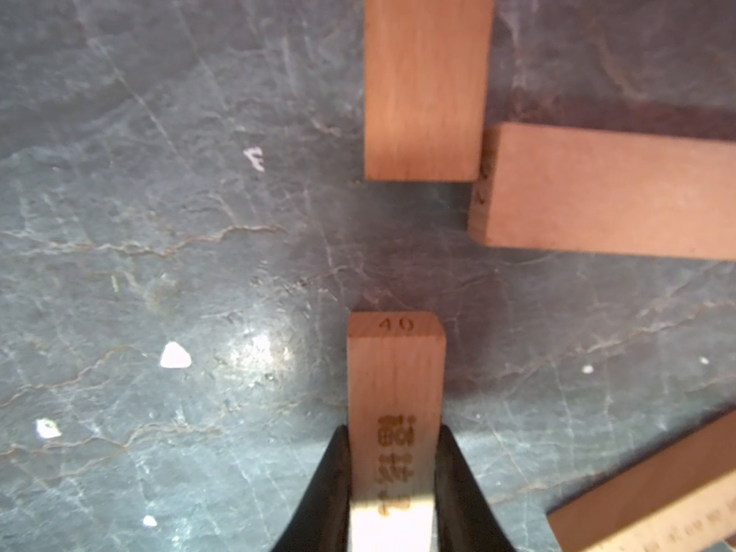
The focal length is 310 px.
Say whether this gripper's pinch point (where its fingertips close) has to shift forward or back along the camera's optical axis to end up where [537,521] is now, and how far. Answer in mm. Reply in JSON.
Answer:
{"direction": "forward", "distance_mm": 19}

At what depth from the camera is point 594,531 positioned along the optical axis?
3.93 inches

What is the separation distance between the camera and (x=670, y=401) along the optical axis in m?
0.099

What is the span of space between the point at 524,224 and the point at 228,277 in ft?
0.255

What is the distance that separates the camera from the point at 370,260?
0.086 m

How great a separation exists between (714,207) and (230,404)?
139 millimetres

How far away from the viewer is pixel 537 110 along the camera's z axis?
0.074m

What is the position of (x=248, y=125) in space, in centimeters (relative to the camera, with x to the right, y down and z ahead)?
(-2.9, -3.4, 7.7)

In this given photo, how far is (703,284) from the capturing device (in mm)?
86

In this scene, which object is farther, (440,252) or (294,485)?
(294,485)

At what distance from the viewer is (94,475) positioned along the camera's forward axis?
0.358 ft

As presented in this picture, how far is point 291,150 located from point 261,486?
0.103m

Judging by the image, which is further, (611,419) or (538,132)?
(611,419)

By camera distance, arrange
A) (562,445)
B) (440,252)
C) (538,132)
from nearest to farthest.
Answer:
(538,132) → (440,252) → (562,445)

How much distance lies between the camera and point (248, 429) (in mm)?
104

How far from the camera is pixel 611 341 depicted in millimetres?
93

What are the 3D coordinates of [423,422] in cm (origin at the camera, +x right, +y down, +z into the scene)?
(1.6, 3.8, 8.6)

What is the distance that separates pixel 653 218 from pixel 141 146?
12.4 centimetres

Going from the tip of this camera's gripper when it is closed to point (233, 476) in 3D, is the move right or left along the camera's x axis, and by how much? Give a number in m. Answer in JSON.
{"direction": "left", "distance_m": 0.052}

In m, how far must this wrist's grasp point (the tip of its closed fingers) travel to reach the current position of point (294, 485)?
0.040

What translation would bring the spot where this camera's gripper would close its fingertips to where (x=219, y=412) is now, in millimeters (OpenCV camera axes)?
(-54, -9, 6)

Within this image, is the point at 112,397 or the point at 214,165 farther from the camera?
the point at 112,397

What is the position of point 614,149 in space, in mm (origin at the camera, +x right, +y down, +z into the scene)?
(54, -26, 63)

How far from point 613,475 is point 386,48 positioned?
5.83 inches

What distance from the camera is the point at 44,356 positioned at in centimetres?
9.7

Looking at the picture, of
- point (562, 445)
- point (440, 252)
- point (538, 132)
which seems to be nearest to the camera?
point (538, 132)
